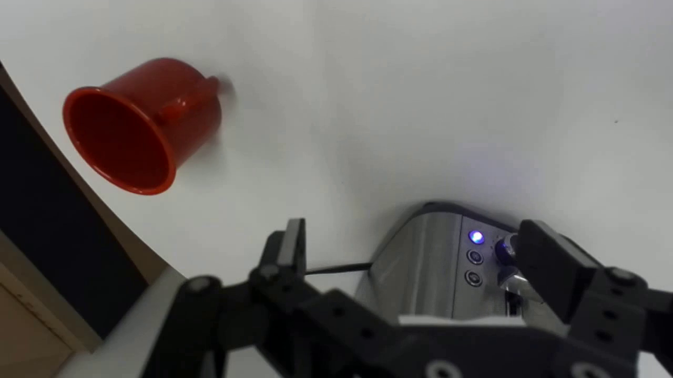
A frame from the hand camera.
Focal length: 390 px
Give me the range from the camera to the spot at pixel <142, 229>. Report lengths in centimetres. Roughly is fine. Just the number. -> 49
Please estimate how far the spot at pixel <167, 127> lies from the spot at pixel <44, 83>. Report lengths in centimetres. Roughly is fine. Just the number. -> 22
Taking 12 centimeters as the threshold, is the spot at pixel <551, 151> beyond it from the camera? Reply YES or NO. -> YES
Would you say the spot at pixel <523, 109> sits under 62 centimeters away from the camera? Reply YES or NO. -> YES
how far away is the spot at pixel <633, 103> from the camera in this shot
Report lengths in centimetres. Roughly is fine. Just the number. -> 24
